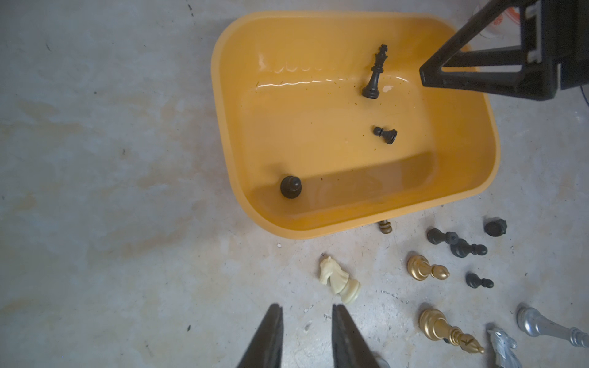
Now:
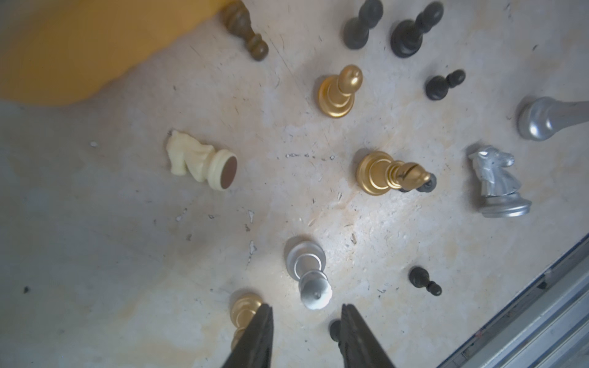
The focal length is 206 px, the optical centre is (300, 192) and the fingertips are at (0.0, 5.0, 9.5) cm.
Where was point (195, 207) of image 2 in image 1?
[318, 306]
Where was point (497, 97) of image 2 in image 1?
[505, 296]
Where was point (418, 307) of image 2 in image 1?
out of view
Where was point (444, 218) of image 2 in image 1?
out of view
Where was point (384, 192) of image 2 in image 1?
[437, 339]
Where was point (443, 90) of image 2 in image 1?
[476, 284]
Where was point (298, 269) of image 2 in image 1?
out of view
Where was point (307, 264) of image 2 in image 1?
out of view
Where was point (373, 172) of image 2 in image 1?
[437, 326]
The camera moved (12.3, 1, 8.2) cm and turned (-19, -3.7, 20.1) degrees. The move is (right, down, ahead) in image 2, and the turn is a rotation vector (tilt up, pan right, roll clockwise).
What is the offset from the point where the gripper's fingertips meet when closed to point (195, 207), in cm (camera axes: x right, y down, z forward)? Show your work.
Match in image 1: (318, 306)
Lens distortion: small
Without the rotation = (318, 306) rotated by (19, 3.7, -20.1) degrees = (352, 217)
Disparity in x = 352 - 195 = 157 px
Pixels from centre = 352 - 300 = 52 px
Depth = (focal length · move right - pixels from centre · move ahead) / disparity = (206 · 12.3 - 52 · 8.2) / 157 = (2533.8 - 426.4) / 157 = 2107.4 / 157 = 13.4 cm
Right of the camera = (x - centre x) · depth / focal length = (195 - 300) · 13.4 / 206 = -6.8 cm
Down from the camera = (y - centre y) · depth / focal length = (207 - 192) · 13.4 / 206 = 1.0 cm
Offset = (right, down, depth) - fingertips = (-6.8, 1.0, 13.4) - (0.0, 5.0, 9.5) = (-6.8, -4.0, 3.9) cm
If I closed now, would that point be between the fingertips? no
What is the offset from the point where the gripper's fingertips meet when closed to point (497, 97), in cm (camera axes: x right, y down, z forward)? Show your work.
Match in image 1: (505, 296)
Lens distortion: small, but non-square pixels can throw off triangulation
Depth by eye ≈ 15.8 cm
Right of the camera ≈ 15.1 cm
Down from the camera ≈ -6.9 cm
Offset = (right, down, depth) - fingertips = (15.1, -6.9, 15.8) - (0.0, 5.0, 9.5) = (15.1, -11.9, 6.3) cm
If I closed now, would that point be between the fingertips? no
